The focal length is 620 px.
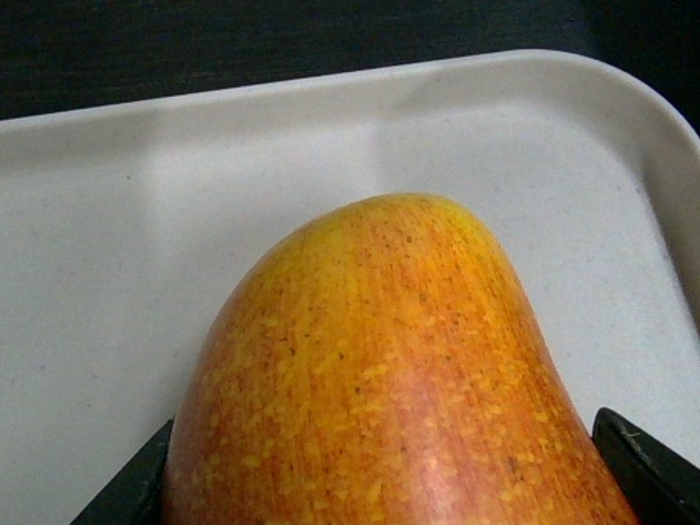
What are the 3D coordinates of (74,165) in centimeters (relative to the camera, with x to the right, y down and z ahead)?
(-6.2, -2.2, 13.8)

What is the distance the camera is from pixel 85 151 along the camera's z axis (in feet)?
0.450

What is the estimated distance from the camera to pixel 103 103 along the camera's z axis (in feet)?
0.483

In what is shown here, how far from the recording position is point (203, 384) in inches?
3.02

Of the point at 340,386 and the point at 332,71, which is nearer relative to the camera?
the point at 340,386

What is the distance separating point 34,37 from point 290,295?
0.407 ft

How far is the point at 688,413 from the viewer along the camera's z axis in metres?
0.117

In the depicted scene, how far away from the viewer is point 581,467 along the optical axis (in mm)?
71

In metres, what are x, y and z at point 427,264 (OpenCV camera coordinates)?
(0.009, 0.000, 0.077)

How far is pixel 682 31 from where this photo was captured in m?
0.153

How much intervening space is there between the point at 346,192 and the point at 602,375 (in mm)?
64

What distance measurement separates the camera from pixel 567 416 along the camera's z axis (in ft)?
0.249

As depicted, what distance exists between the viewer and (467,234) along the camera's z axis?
0.277ft

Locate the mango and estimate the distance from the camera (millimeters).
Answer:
[415,445], 63 millimeters

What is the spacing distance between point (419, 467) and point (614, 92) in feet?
0.343

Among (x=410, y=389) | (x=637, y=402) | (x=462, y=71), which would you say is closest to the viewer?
(x=410, y=389)

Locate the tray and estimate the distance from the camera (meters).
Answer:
[16,306], 0.127 meters

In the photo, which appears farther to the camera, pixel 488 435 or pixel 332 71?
pixel 332 71

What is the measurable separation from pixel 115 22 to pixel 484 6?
0.092 metres
